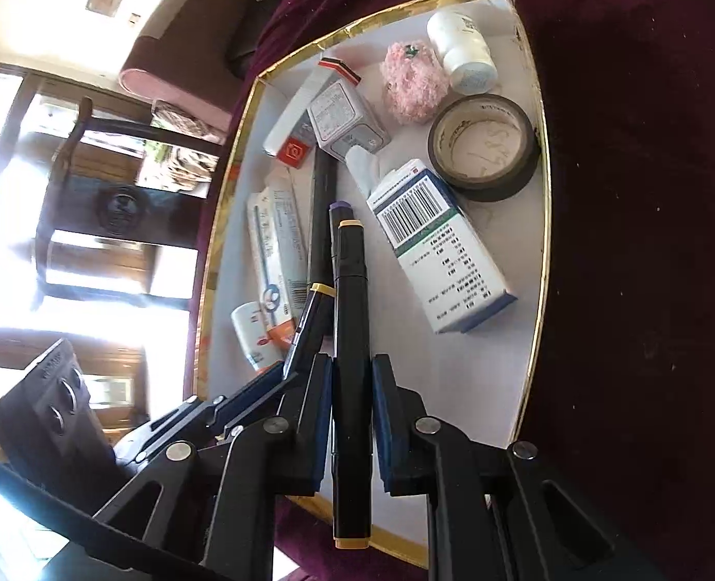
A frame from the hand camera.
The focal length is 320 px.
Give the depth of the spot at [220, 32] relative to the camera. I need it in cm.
91.2 cm
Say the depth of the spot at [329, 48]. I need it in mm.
202 mm
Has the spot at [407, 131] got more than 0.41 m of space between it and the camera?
No
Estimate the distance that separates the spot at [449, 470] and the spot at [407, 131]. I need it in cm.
18.3 cm
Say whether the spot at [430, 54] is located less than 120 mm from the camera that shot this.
No
